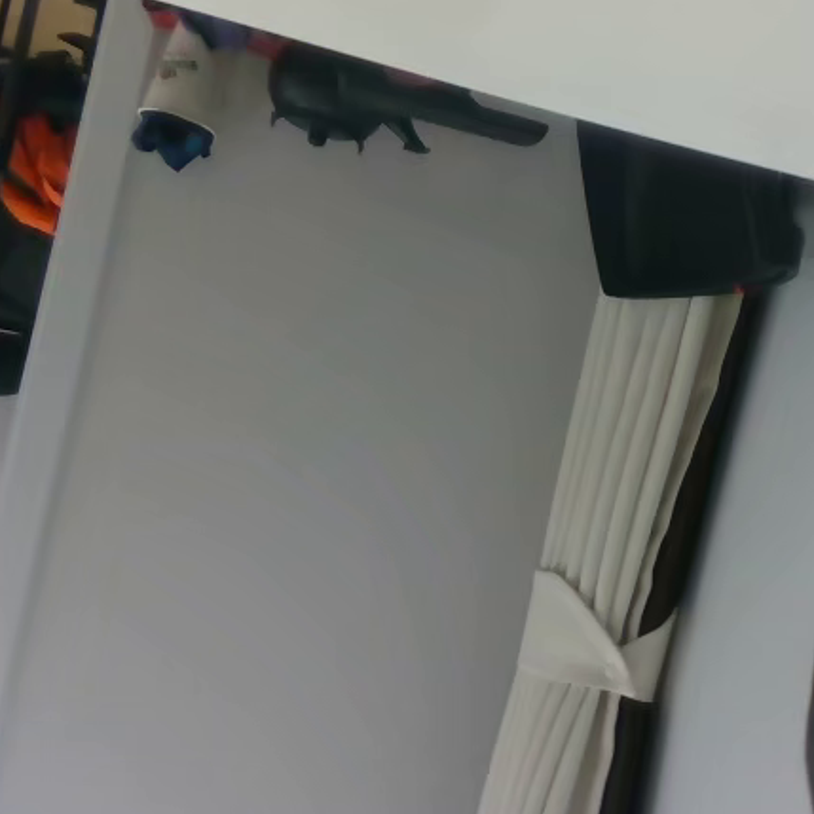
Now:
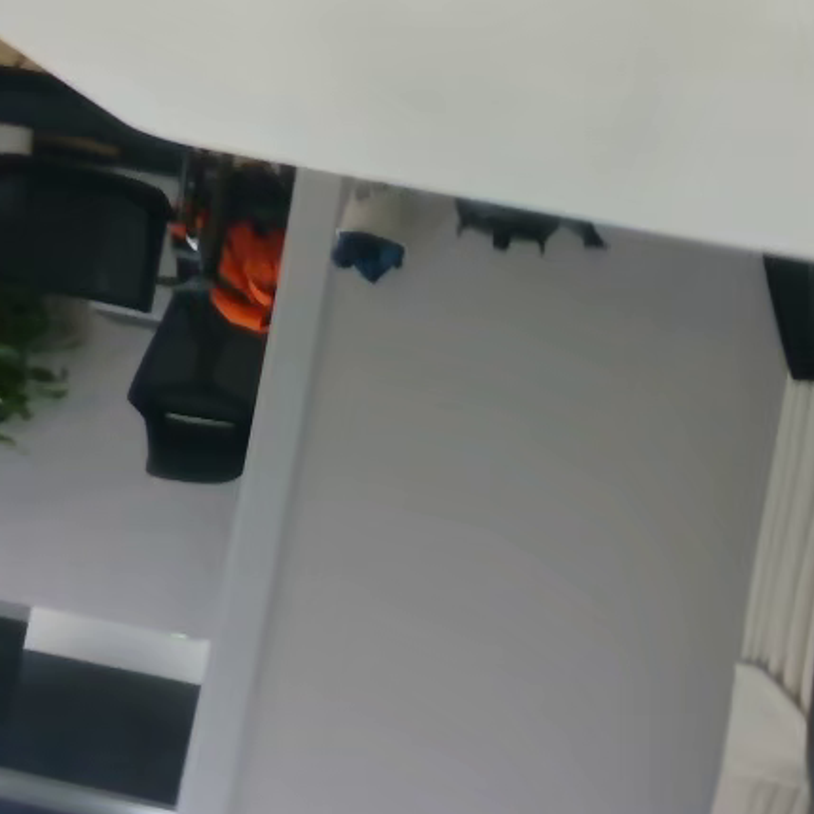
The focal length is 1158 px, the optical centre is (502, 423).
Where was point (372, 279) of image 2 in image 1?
[176, 168]
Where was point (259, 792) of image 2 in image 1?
[33, 703]
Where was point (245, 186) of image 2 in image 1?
[41, 78]
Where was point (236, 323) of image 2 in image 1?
[26, 224]
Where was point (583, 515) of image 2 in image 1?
[391, 426]
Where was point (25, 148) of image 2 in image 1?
out of view
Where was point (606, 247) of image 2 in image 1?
[425, 152]
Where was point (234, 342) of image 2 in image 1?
[22, 244]
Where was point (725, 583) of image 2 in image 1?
[528, 498]
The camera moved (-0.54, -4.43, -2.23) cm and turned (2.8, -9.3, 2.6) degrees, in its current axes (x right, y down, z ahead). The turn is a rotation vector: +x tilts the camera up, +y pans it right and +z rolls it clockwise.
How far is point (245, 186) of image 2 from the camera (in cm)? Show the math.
Same point in image 1: (41, 78)
Lens distortion: small
With the camera's turn undone = (41, 78) rotated by (-2.8, 9.3, -2.6) degrees = (239, 170)
Disparity in y = 170 - 186 = -16 px
Pixels from centre = 170 - 423 = -253 px
Depth = (focal length * move down - pixels from centre * move ahead) / disparity = (1158 * (-4.43) - (-253) * (-2.23)) / (-16) = (-5129.94 - 564.19) / (-16) = -5694.13 / (-16) = 355.9 cm
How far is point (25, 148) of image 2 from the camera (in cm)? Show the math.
Same point in image 1: out of view, so can't triangulate
Depth ≈ 350.9 cm
